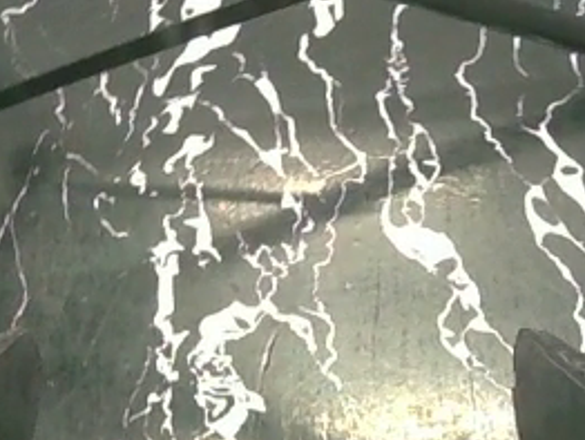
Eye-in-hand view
Q: What's the distance to point [215, 235] from the camera position? Report lengths in millimetres.
A: About 350 mm.
Q: What's the distance to point [311, 39] from the camera position? Report lengths in millimetres.
A: About 379 mm.
Q: What's the distance to point [97, 280] from the camera position? Report lengths in millimetres.
A: About 350 mm.
Q: What's the distance to point [240, 12] from the camera position? Report lengths in millimetres.
A: About 293 mm.
Q: What's the distance to point [168, 70] from the camera position? Report lengths in millimetres.
A: About 383 mm.
Q: What's the distance to point [492, 1] from the camera position? Report lengths in millimetres.
A: About 299 mm.
Q: If I'm looking through this camera, how far away is point [376, 34]? Report lengths in millimetres.
A: I'd say 376 mm.
Q: Say how far point [492, 1] is from point [376, 34]. Report lengths in millimetres.
A: It's about 84 mm.
